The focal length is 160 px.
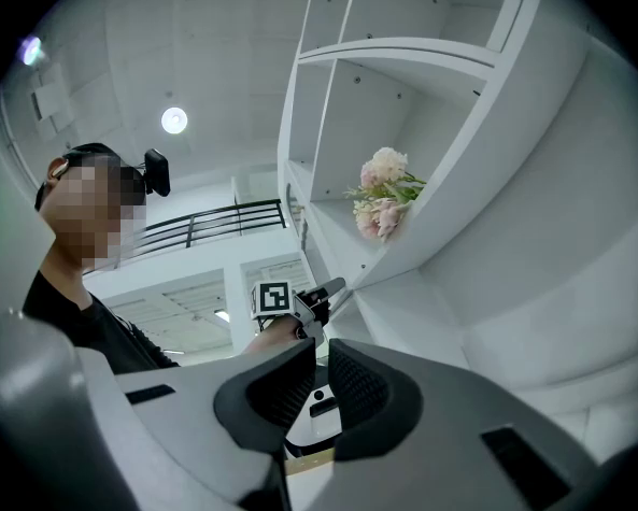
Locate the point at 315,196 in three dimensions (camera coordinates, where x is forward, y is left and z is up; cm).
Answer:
(51.3, 1.1, 19.4)

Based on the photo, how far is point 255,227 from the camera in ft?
8.606

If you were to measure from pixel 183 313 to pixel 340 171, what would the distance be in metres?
4.122

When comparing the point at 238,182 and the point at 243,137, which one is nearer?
the point at 243,137

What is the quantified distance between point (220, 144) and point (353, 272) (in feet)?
13.574

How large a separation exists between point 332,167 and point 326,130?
0.111 meters

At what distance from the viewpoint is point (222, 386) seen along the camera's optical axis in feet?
0.156

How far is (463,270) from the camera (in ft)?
1.056

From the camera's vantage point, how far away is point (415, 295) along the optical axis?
381 mm

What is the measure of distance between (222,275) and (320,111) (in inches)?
86.29

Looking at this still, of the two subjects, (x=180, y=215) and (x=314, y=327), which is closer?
(x=314, y=327)

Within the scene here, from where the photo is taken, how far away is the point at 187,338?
3.723 metres

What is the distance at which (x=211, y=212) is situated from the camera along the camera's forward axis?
8.578 ft

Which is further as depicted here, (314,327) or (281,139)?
(281,139)

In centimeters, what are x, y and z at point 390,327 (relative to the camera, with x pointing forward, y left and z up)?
(32.7, -15.9, -16.1)

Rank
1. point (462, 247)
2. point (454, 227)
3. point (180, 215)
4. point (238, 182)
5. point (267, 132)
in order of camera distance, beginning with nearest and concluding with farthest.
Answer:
point (454, 227) < point (462, 247) < point (180, 215) < point (267, 132) < point (238, 182)

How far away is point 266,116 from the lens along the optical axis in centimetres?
275.4

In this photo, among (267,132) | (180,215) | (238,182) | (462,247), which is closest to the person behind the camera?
(462,247)

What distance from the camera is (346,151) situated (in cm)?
40.7

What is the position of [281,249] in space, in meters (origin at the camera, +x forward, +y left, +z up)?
(2.183, 0.516, 0.089)

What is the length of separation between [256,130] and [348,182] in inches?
148.99

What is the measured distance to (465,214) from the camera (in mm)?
223

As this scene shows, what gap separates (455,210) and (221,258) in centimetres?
232.3
